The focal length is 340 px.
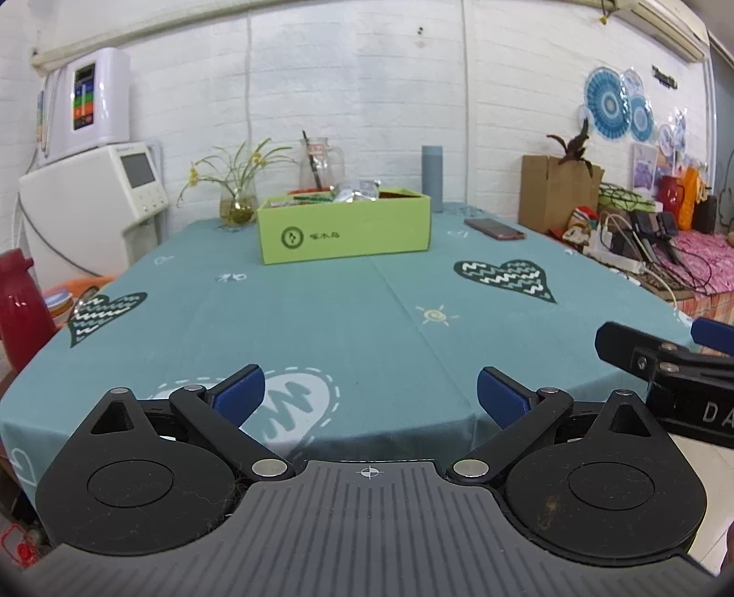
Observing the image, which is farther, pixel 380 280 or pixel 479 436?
pixel 380 280

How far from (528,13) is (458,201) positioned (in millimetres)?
802

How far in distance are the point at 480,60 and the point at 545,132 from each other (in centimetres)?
35.4

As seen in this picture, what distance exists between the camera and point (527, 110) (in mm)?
996

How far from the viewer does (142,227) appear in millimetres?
810

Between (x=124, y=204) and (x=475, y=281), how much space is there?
0.822m

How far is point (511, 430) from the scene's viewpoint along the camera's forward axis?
0.238 ft

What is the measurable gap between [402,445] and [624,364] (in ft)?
0.510

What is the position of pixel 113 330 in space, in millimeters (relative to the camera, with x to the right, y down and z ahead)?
(-331, 54, 338)

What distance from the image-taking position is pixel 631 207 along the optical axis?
3.102 ft

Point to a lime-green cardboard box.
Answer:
(344, 227)

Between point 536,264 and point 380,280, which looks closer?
point 380,280

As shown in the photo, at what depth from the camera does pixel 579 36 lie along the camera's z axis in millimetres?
893

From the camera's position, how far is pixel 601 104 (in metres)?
1.017

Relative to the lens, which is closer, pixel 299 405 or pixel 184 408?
pixel 184 408

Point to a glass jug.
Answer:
(319,163)

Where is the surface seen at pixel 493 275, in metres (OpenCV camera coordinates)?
(0.171, -0.017, 0.475)

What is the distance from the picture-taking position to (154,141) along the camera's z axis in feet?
2.716

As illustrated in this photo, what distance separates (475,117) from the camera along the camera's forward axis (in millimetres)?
983
